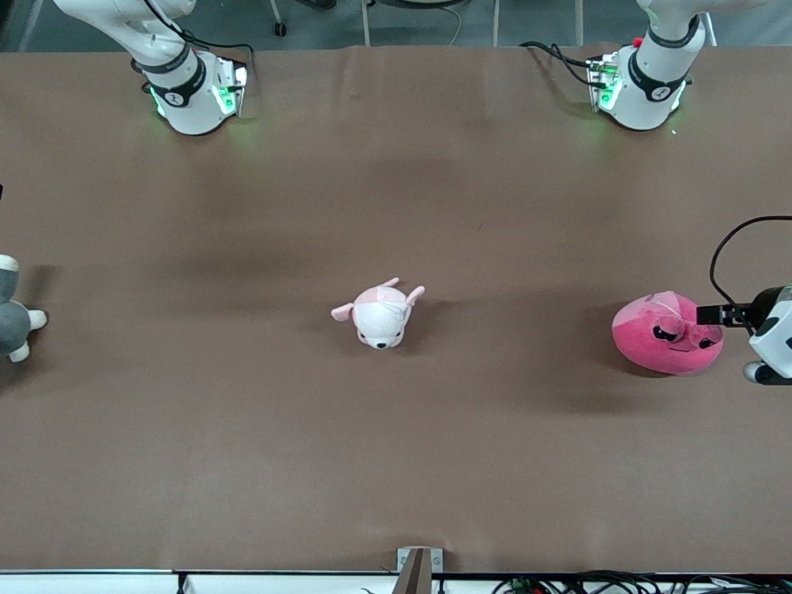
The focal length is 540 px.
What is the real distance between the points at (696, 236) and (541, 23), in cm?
165.6
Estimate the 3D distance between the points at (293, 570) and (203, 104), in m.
0.993
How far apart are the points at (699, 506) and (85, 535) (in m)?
1.116
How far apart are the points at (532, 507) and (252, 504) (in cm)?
51.4
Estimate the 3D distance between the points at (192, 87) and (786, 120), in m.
1.367
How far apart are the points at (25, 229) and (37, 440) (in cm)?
47.7
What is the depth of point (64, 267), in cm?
117.8
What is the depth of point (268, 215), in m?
1.217
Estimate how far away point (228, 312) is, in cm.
114.3
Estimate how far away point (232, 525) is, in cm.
99.1
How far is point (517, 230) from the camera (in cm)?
119.5
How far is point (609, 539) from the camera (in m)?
0.971
